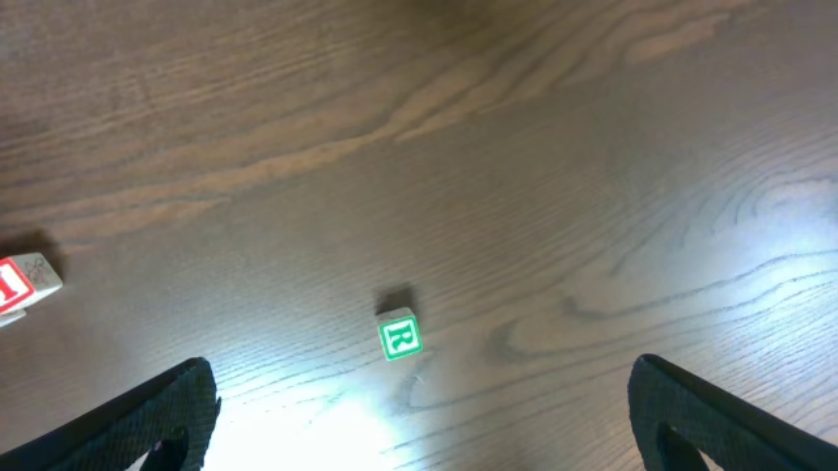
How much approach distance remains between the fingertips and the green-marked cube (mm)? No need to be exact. 197 millimetres
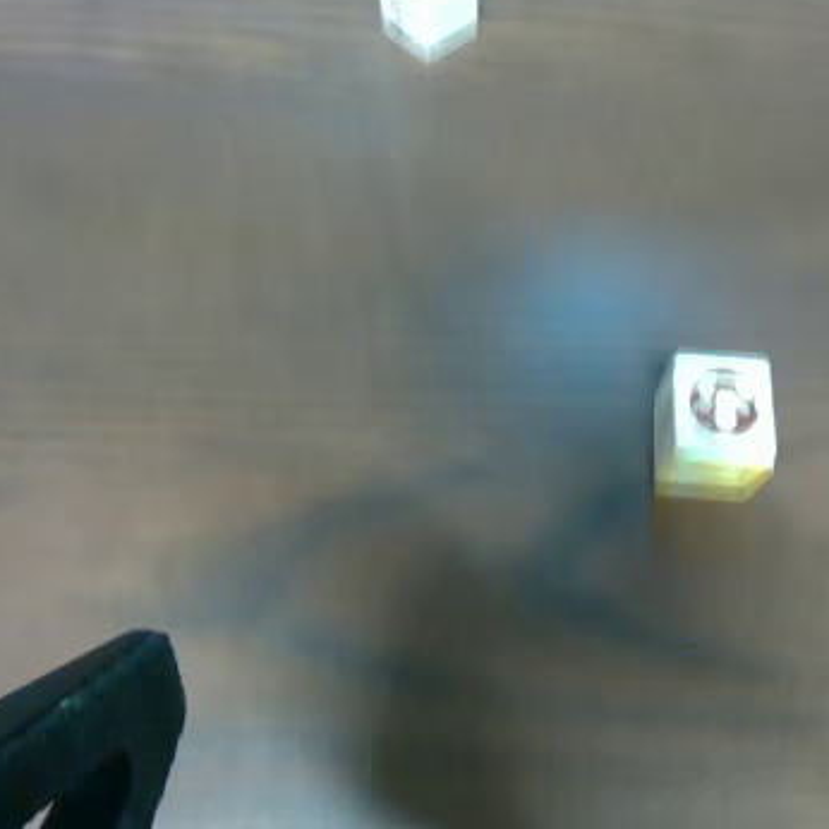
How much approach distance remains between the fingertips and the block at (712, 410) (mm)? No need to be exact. 131 millimetres
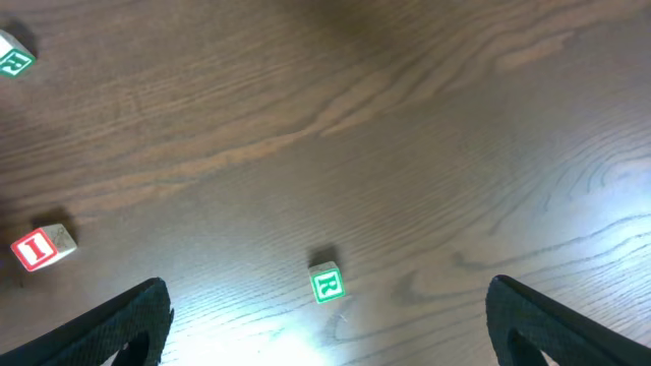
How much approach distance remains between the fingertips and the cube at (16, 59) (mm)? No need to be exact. 255 millimetres
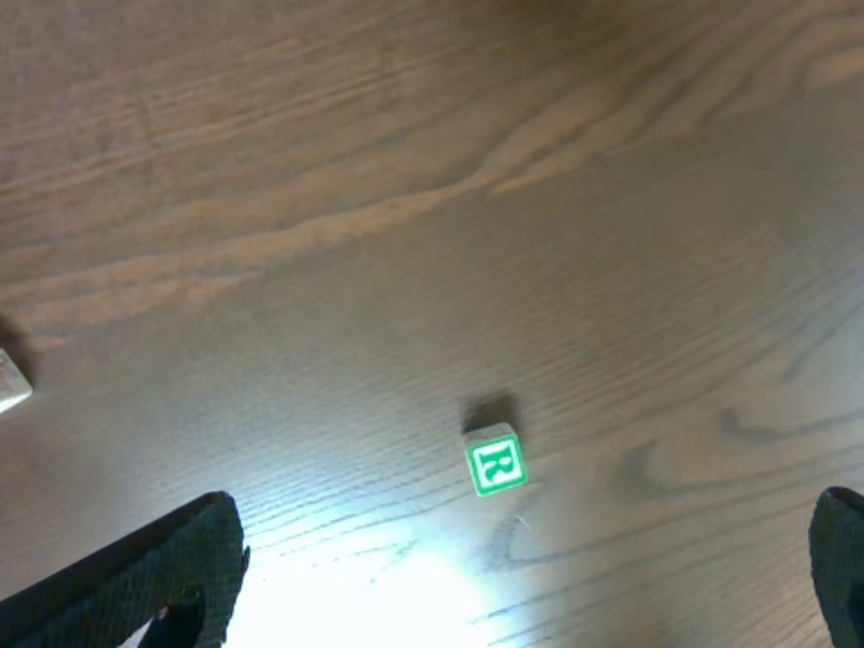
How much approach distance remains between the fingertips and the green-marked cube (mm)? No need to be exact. 197 millimetres
